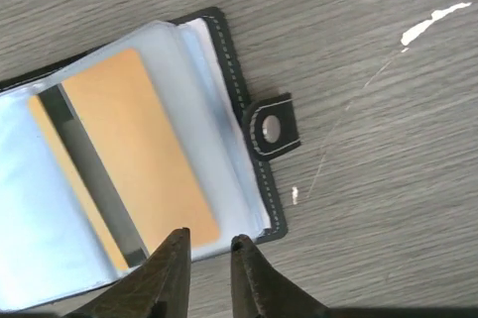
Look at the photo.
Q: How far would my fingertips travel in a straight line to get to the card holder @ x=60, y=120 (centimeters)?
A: 8.3 centimeters.
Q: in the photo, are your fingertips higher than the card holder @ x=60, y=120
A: No.
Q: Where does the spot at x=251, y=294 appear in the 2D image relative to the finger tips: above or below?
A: Below.
